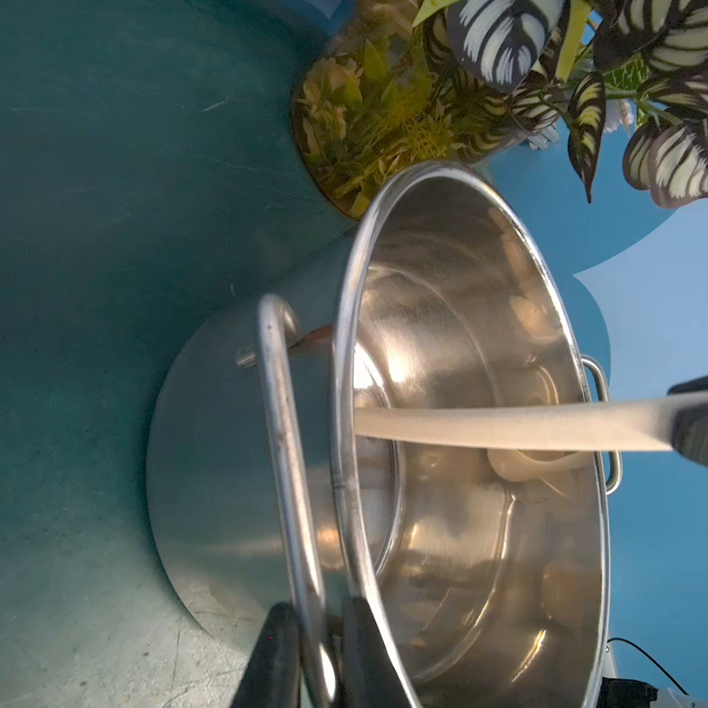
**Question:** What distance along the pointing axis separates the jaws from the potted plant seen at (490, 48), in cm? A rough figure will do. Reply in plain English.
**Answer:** Moving straight along its axis, the tool tip reaches the level of the potted plant seen at (490, 48) after 19 centimetres.

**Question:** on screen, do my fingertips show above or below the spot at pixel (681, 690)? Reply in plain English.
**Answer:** In the 2D image, the fingertips are above the spot at pixel (681, 690).

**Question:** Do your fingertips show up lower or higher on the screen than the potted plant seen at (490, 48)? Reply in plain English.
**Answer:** The fingertips are lower in the frame.

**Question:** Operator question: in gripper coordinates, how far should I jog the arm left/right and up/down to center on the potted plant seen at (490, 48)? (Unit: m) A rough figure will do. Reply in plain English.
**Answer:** Aligning the claw with the potted plant seen at (490, 48) in the end effector's frame takes 0.08 metres right and 0.13 metres up.

